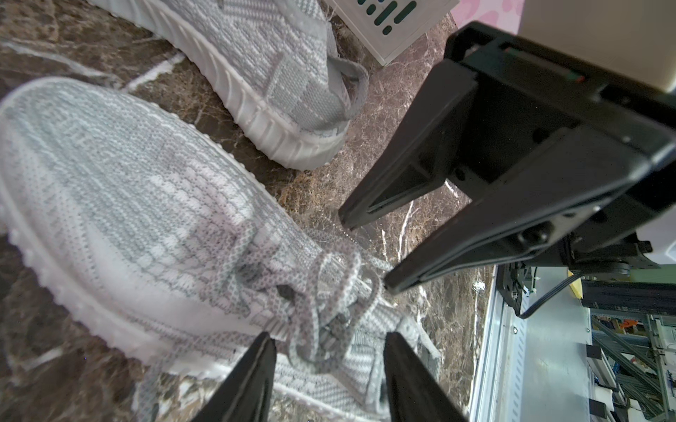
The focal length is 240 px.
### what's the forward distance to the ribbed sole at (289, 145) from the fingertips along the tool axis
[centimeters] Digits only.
8.7

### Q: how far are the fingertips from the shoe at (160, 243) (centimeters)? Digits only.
8.1

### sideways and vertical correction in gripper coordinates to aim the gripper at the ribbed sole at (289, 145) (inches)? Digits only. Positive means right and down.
-1.0, -2.2

